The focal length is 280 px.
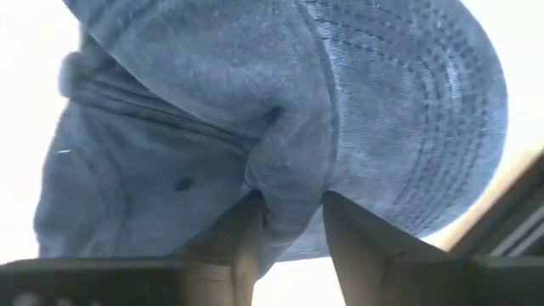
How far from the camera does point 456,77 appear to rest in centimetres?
9.1

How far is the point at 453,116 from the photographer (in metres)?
0.098

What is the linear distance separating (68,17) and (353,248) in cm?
12.5

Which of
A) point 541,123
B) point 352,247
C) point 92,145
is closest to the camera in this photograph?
point 352,247

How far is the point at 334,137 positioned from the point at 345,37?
1.20 inches

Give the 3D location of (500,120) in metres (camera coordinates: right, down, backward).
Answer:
(0.083, -0.012, -0.099)

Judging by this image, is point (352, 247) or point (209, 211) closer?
point (352, 247)

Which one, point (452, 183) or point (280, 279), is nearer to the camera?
point (452, 183)

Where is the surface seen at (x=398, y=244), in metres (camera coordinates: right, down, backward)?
(0.030, 0.021, -0.065)

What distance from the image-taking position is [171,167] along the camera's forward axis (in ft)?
0.344

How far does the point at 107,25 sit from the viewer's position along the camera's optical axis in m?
0.075

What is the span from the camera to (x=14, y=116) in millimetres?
115

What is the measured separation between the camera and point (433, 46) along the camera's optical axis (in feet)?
0.280

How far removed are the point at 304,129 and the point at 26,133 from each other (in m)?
0.120

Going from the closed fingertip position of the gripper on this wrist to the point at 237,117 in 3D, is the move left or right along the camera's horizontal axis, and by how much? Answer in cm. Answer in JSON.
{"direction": "left", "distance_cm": 2.1}

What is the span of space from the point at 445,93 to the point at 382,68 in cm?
2.6

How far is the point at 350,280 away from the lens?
8.1 centimetres

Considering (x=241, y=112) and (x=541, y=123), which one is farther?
(x=541, y=123)

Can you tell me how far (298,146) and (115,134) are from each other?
0.067m

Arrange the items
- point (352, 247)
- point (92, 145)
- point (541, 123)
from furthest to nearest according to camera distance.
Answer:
point (541, 123), point (92, 145), point (352, 247)

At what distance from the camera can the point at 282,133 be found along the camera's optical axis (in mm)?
88

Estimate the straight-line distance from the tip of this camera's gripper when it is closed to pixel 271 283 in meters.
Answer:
0.100

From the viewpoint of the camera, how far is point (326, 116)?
3.48 inches

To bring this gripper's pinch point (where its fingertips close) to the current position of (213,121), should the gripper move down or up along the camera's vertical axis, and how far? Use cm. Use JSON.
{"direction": "up", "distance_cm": 3.0}

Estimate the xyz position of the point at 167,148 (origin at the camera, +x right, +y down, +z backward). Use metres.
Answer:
(-0.038, -0.002, -0.102)

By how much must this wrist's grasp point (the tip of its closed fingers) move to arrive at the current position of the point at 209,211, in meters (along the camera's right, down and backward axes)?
(-0.035, 0.004, 0.000)
